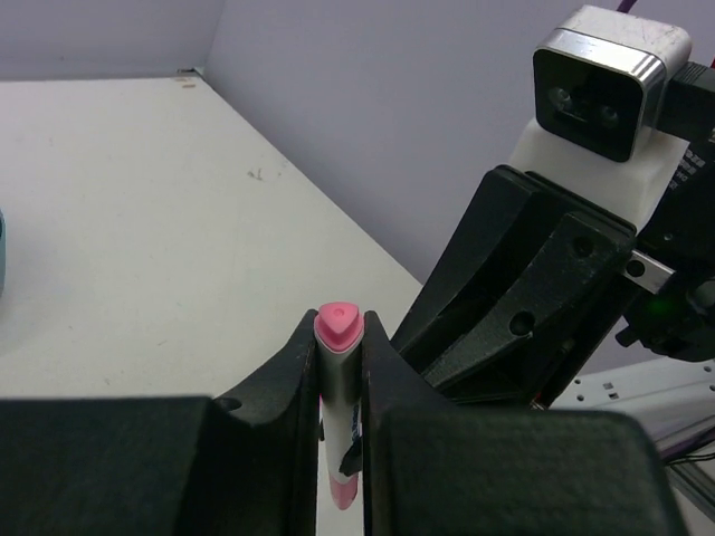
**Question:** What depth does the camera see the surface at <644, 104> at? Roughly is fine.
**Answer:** Roughly 13 cm.

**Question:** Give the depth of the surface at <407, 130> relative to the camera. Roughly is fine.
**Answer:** Roughly 70 cm.

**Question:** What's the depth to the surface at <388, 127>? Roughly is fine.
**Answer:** Roughly 71 cm.

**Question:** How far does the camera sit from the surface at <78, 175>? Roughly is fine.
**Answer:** Roughly 52 cm.

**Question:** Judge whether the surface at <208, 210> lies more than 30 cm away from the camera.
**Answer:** Yes.

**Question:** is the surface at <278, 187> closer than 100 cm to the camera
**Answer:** Yes.

